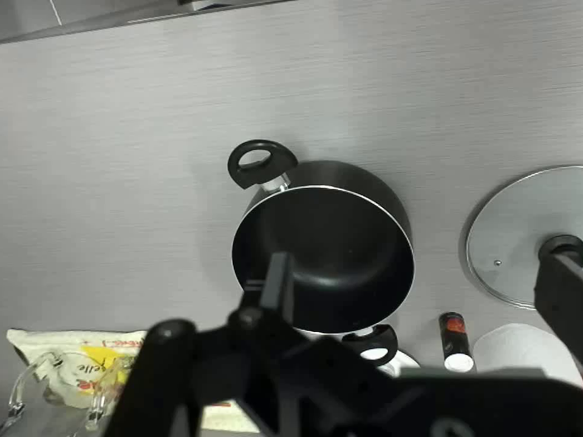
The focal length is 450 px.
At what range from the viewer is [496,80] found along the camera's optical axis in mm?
520

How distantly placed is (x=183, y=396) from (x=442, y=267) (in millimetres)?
645

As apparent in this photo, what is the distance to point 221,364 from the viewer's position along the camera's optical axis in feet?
0.366

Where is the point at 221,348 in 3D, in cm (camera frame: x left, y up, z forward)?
(1.7, -3.2, 11.2)

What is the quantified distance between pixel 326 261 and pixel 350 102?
0.257 m

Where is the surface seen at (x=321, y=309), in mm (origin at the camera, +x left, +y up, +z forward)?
(-47, -141, 687)

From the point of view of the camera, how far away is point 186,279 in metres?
0.793

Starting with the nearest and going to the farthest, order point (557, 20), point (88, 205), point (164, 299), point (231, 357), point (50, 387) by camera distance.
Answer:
point (231, 357)
point (557, 20)
point (88, 205)
point (164, 299)
point (50, 387)

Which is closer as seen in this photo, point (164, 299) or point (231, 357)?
point (231, 357)

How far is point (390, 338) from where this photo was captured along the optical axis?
64.2cm

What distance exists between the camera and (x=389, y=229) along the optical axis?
63.8 centimetres

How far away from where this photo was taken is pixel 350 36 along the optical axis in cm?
52.9

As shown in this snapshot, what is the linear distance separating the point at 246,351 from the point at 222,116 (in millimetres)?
545

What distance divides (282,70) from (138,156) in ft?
0.846

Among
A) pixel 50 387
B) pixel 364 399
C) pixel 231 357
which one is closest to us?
pixel 364 399

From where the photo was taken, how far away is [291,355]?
94 millimetres

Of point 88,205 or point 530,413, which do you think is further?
point 88,205

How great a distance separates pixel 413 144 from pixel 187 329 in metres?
0.524

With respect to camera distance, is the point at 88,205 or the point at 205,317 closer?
the point at 88,205

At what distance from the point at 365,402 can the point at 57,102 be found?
27.53 inches

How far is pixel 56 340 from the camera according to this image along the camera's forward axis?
932 millimetres

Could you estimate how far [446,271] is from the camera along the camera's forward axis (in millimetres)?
681

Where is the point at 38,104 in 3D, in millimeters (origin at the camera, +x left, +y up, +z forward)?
(356, 162, 666)
